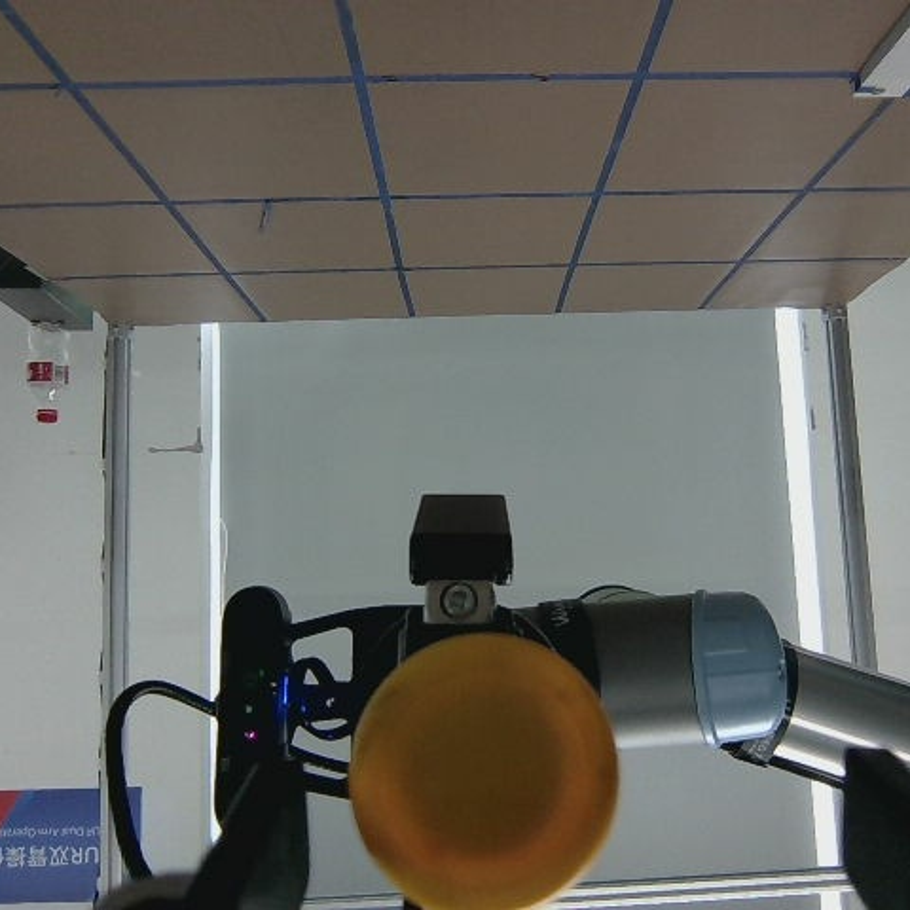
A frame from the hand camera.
Input: Checking: how far is the yellow cap located at (486,763) from my camera right now (cm)? Answer in JSON.
Output: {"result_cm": 13.5}
Input: In the gripper's own coordinates, how far up or down is the yellow cap located at (486,763) from its approach axis (cm)? Answer in JSON. Positive means up.
Output: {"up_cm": 1.3}
Input: Which way, and how far, should the hand shift sideways to be centered on the yellow cap located at (486,763) (cm)? Answer in JSON. Positive means right.
Output: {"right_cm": -1.4}
